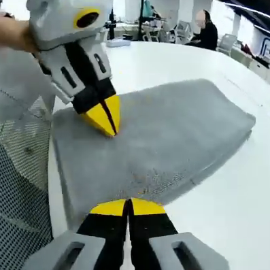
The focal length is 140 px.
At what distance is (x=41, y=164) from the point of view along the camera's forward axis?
15.5cm

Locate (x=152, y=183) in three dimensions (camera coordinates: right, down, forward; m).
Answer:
(0.021, 0.055, 0.156)

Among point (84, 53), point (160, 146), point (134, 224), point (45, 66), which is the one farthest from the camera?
point (160, 146)

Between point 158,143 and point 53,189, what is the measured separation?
0.483 feet

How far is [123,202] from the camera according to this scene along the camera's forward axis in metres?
0.101

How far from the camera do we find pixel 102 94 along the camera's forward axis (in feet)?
0.533

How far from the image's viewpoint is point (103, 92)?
16.3 centimetres

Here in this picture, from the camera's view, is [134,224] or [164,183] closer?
[134,224]

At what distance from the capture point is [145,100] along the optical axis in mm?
262

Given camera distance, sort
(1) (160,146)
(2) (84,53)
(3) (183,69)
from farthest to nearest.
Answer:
1. (3) (183,69)
2. (1) (160,146)
3. (2) (84,53)

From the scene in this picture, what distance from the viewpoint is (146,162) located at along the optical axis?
0.570ft

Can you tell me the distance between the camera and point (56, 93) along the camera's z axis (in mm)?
131

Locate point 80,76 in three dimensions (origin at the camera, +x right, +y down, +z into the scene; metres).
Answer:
(-0.065, -0.071, 0.154)

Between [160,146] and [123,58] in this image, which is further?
[123,58]

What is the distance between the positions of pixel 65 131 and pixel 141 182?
135 millimetres

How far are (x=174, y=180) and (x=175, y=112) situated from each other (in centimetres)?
12.8

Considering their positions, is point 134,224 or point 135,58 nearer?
point 134,224

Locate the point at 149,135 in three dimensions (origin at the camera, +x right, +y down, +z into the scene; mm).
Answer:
(21, 0, 205)

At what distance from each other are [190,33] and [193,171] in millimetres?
3206

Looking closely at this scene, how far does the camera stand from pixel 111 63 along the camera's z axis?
1.336 feet

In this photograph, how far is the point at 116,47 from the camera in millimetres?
582

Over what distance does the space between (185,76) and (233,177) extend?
1.029 ft

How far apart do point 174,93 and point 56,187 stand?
0.892ft
